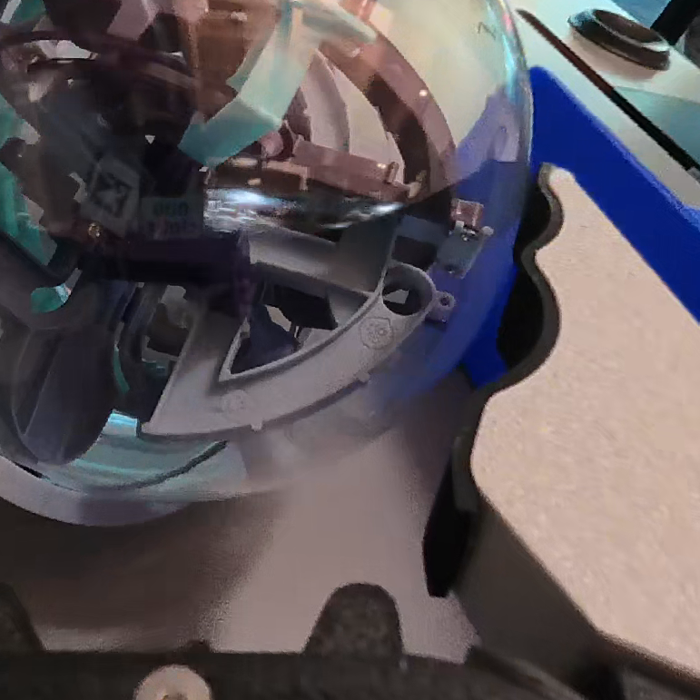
Operator: which is deeper the point at x=497, y=369 or the point at x=585, y=647
Robot: the point at x=497, y=369
Operator: Find the difference in distance from the camera, the point at x=454, y=219 versus the point at x=487, y=576. In inches, please.
Robot: 2.1 inches
Operator: So how far away from us is the point at x=589, y=673 in this picture in inches?
Robot: 2.8 inches
